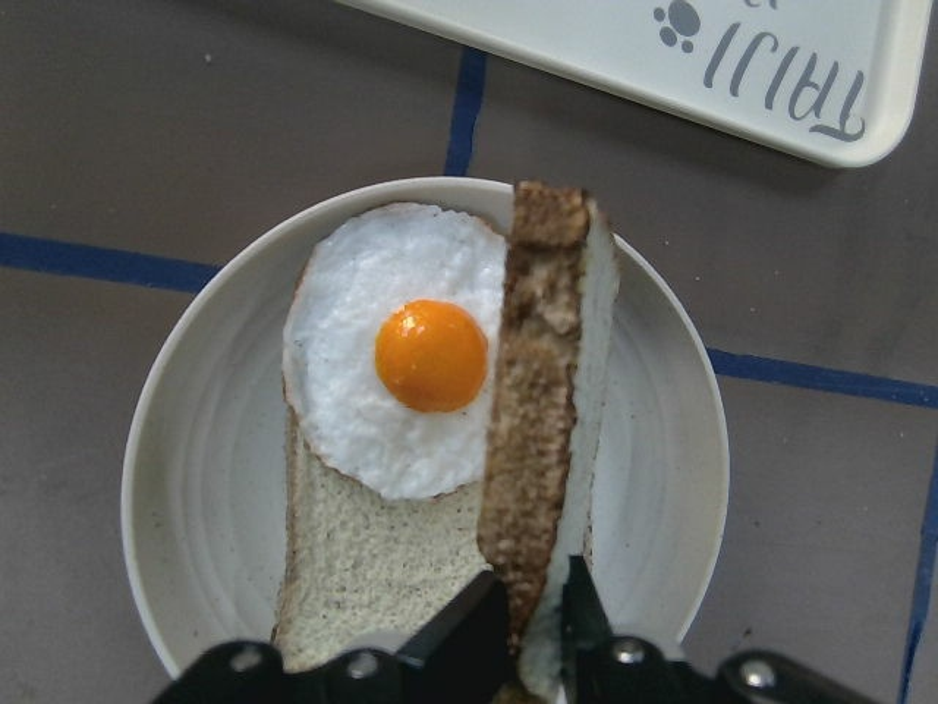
Figure out the three-component gripper-frame offset to the bread @ (562, 267).
Options: 0.5cm right / 7.7cm down / 2.4cm back | 0.5cm right / 7.7cm up / 2.4cm back
Answer: 0.5cm right / 7.7cm up / 2.4cm back
